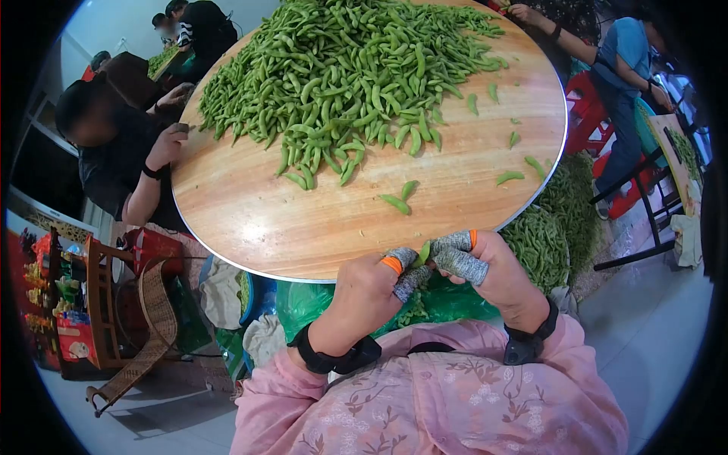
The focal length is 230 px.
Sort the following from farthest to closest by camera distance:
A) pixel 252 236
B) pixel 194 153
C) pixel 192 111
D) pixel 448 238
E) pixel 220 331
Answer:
1. pixel 220 331
2. pixel 192 111
3. pixel 194 153
4. pixel 252 236
5. pixel 448 238

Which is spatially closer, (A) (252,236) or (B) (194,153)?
(A) (252,236)

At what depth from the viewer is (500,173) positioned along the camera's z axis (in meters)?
0.313

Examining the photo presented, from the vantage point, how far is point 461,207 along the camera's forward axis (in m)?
0.312

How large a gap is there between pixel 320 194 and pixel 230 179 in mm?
217

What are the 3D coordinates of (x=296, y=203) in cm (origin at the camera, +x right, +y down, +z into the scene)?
(-10.7, -3.3, 36.8)

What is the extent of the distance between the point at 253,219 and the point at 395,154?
0.264 metres

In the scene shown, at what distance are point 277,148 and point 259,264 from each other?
0.219 metres

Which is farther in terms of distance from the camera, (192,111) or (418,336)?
(192,111)

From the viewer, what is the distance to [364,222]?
336mm

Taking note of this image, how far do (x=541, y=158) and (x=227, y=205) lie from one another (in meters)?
0.582

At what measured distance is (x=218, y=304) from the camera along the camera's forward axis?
100.6 cm

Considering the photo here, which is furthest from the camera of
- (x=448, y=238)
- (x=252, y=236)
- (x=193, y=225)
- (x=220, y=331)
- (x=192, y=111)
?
(x=220, y=331)

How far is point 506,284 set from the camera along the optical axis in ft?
0.598

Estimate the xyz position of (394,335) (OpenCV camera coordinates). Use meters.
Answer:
(0.057, 0.206, 0.393)

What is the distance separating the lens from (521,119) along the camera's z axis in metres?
0.326

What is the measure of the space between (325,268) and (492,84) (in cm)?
46.4

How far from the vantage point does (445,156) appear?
0.338 m

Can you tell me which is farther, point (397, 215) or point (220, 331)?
point (220, 331)

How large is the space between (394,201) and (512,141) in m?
0.232

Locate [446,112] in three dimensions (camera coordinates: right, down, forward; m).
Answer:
(0.146, -0.194, 0.359)

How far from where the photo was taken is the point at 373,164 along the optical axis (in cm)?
35.8

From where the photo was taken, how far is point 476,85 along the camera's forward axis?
1.185 feet
